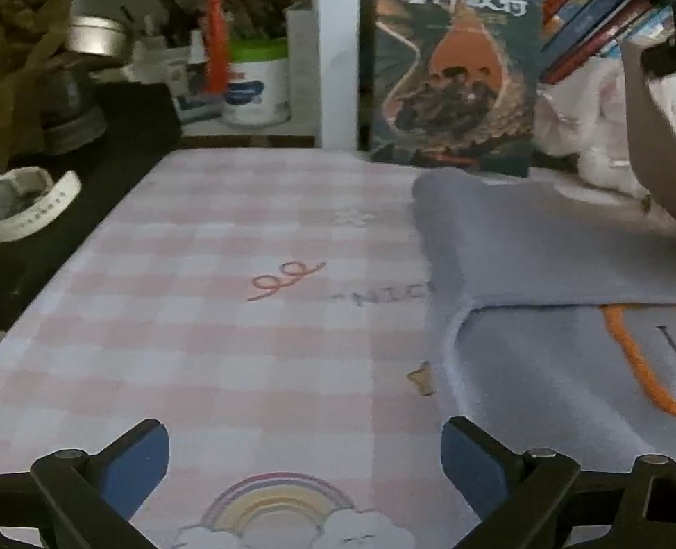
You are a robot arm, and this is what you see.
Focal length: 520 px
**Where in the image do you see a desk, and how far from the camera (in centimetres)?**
(236, 267), 34.9 centimetres

